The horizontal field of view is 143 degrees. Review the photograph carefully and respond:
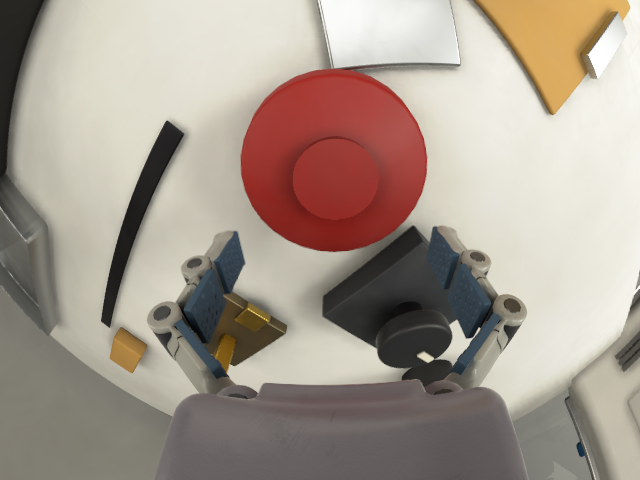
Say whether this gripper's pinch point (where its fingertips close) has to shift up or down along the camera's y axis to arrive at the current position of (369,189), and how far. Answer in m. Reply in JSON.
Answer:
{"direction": "up", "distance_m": 0.024}

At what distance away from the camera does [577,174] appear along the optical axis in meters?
0.178

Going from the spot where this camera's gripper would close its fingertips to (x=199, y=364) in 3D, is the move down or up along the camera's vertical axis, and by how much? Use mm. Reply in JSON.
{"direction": "down", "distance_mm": 35}

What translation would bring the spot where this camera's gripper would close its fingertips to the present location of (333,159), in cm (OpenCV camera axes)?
(-0.3, -3.5, -4.0)

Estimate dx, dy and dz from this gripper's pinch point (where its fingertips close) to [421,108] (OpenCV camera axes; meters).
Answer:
(0.068, -0.103, 0.028)

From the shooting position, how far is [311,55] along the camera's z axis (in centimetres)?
15.0

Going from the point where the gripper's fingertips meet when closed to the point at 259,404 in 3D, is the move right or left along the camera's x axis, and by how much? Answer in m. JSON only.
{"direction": "left", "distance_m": 0.021}

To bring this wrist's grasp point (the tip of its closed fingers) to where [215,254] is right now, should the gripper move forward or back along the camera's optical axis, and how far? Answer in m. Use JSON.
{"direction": "back", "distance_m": 0.024}

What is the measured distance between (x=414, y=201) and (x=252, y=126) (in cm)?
8.5

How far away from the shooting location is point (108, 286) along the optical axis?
0.276 m

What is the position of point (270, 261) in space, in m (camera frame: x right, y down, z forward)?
(-0.048, 0.021, 0.246)

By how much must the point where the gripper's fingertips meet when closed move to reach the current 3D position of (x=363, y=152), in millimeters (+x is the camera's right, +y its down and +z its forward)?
(9, -38, -42)

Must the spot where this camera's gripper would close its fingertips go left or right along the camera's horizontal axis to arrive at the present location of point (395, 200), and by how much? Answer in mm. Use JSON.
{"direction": "right", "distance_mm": 28}

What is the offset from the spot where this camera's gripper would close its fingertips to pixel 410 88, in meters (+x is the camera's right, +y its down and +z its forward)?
(0.059, -0.115, 0.020)

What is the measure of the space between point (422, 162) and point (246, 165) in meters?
0.083

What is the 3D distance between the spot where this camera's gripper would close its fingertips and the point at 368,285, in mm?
95

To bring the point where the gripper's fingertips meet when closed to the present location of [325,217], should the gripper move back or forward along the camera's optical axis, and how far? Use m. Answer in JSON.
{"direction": "back", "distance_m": 0.026}

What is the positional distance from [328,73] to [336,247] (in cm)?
8.7

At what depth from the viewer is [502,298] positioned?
3.14 inches

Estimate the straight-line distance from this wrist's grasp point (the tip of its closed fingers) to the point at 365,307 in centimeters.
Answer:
11.8
